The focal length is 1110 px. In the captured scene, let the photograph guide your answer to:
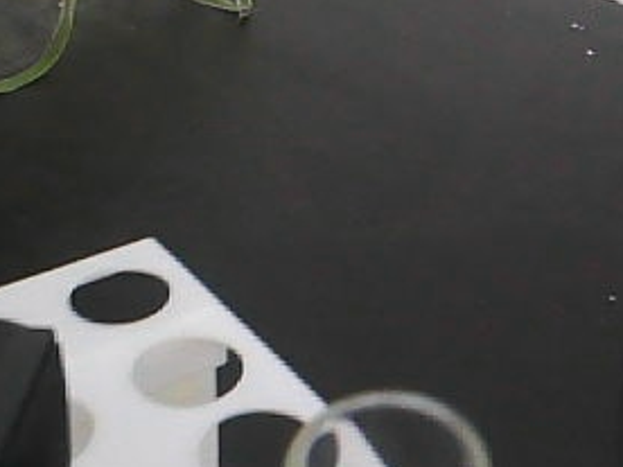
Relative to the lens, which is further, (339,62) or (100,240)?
(339,62)

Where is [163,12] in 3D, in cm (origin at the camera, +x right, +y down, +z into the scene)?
(-9.0, -13.4, 67.0)

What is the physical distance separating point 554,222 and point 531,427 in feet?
0.425

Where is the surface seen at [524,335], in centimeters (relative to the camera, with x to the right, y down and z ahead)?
(7.7, 3.7, 41.0)

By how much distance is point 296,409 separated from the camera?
9.25 inches

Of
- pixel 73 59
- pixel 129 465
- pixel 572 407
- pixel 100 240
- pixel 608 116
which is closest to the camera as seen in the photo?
pixel 129 465

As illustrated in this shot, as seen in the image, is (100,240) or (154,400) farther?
(100,240)

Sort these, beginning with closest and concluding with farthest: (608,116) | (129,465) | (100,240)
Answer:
(129,465) → (100,240) → (608,116)

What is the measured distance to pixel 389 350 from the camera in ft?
1.313

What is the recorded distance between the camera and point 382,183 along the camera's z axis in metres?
0.499

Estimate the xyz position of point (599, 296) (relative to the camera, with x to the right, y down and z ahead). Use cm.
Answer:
(11.0, 2.4, 43.1)

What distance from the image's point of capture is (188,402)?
241 mm

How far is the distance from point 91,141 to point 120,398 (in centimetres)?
30.8

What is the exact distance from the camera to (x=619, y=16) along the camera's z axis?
0.681 m

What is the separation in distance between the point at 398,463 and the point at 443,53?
0.534 meters

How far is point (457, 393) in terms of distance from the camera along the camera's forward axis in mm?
383

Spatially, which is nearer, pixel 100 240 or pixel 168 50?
pixel 100 240

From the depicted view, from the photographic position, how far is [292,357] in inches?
15.54

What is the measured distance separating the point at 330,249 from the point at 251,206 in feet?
0.149

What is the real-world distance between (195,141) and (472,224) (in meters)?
0.142

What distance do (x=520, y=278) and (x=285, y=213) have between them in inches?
4.07

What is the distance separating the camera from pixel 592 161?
1.713 ft

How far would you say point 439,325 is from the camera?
413 millimetres
